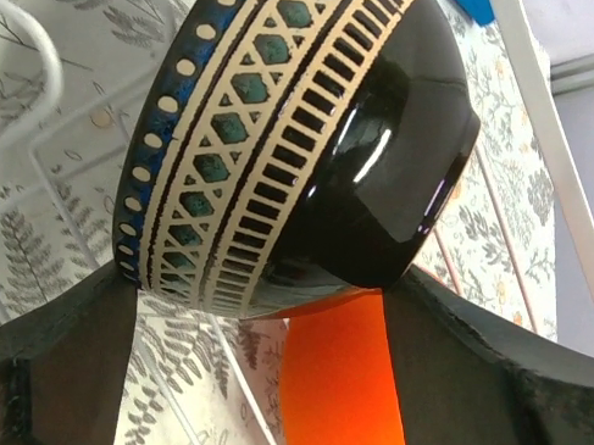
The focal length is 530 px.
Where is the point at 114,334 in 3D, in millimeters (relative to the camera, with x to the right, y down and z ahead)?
(-43, 26, 122)

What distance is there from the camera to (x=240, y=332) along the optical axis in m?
0.231

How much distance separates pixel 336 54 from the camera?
0.315ft

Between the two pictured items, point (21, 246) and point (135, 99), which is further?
point (135, 99)

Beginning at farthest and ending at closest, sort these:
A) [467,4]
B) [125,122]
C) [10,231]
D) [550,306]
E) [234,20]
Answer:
[550,306] > [467,4] > [125,122] > [10,231] > [234,20]

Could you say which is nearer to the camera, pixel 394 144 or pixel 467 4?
pixel 394 144

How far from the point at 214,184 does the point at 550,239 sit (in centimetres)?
50.3

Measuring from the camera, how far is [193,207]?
100mm

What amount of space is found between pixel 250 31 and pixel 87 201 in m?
0.117

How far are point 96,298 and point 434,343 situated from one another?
2.74 inches

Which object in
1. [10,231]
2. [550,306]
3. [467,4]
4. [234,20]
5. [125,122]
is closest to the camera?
[234,20]

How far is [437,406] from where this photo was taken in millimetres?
104

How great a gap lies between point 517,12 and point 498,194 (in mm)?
274

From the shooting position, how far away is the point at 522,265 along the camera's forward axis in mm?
467

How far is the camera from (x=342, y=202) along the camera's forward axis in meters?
0.101

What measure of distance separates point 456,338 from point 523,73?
144 millimetres

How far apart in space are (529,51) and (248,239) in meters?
0.148

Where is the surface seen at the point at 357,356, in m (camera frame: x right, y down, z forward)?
(0.023, 0.051, 0.204)

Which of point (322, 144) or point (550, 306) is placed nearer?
point (322, 144)

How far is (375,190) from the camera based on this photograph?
10.3 cm

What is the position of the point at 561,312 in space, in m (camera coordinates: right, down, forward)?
(0.256, 0.087, 0.531)

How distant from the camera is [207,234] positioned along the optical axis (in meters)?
0.103

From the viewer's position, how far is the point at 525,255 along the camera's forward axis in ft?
1.560
